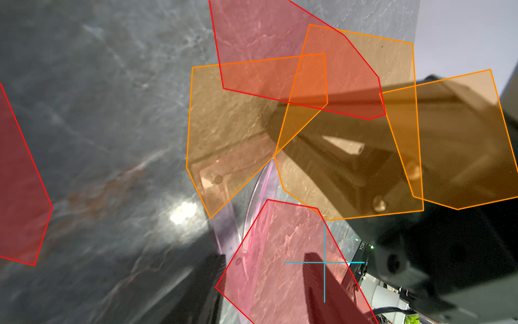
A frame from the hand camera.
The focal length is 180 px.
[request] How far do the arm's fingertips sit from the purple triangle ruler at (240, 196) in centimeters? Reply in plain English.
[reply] Straight-line range from the fingertips to the purple triangle ruler at (240, 196): 3.4 centimetres.
